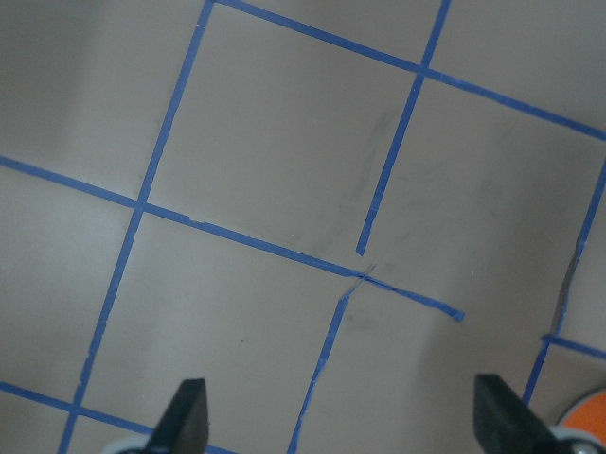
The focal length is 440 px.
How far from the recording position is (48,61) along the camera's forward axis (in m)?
0.468

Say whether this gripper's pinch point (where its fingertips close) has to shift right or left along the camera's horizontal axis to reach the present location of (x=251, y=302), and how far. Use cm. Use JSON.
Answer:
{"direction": "left", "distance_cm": 7.1}

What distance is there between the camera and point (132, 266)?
0.484 m

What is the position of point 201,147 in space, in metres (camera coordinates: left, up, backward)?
(0.113, 0.087, -0.480)

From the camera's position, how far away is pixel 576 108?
0.494 meters

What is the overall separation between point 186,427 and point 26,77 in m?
0.486

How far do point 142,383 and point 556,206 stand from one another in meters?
0.506

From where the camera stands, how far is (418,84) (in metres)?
0.486

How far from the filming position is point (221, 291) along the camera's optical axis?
1.604 feet

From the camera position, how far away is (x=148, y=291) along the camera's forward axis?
486 millimetres

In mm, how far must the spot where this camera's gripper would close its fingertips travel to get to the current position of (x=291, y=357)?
348

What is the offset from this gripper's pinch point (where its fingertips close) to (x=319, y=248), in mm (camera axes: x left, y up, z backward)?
(-4, 34, -331)

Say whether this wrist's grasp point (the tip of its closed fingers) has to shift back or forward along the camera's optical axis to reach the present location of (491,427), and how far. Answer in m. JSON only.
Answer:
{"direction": "back", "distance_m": 0.029}

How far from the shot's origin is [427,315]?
49.9 centimetres

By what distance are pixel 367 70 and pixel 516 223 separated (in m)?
0.240

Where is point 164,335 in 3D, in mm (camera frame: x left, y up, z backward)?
(156, -120, -489)

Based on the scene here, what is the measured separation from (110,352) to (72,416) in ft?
0.278

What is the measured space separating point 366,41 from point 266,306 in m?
0.313

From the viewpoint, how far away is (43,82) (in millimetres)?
469

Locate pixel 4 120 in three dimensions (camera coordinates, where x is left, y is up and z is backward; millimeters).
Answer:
(323, 114, -470)

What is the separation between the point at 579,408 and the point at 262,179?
448 mm

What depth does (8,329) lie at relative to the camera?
18.99 inches
